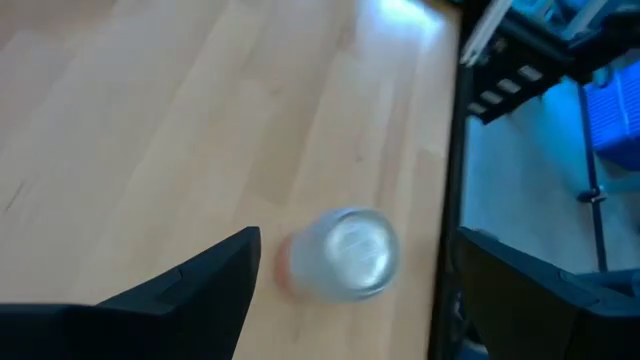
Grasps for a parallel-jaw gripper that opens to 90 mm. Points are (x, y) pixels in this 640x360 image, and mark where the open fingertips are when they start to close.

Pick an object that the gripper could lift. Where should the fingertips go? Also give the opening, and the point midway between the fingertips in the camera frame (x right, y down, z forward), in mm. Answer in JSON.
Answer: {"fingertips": [[326, 202], [357, 313]], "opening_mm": 82, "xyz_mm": [13, 53, 235]}

